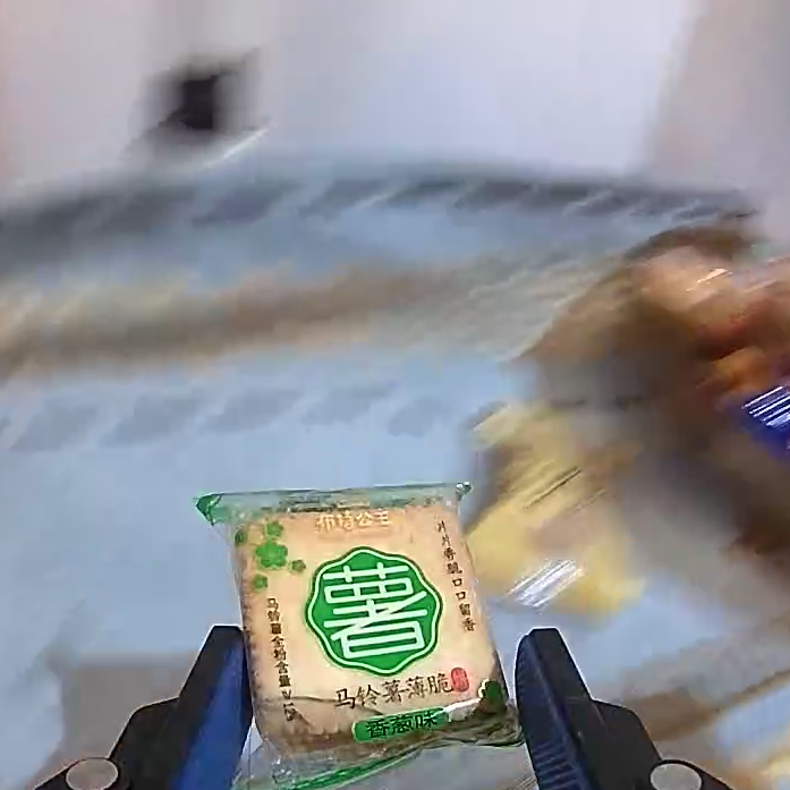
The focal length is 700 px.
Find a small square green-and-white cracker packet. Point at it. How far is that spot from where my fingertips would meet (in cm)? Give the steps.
Where the fingertips would meet: at (385, 646), depth: about 13.1 cm
Small square green-and-white cracker packet: at (372, 651), depth: about 11.3 cm
Ahead = object depth - fingertip depth = 11.3 - 13.1 = -1.8 cm
Right of the fingertips: about -0.2 cm
Down from the fingertips: about -0.4 cm
Distance = sqrt(ahead^2 + right^2 + down^2) = sqrt((-1.8)^2 + (-0.2)^2 + (-0.4)^2) = 1.9 cm
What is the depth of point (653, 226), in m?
0.363
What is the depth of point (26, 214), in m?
0.243
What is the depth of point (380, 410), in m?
0.298
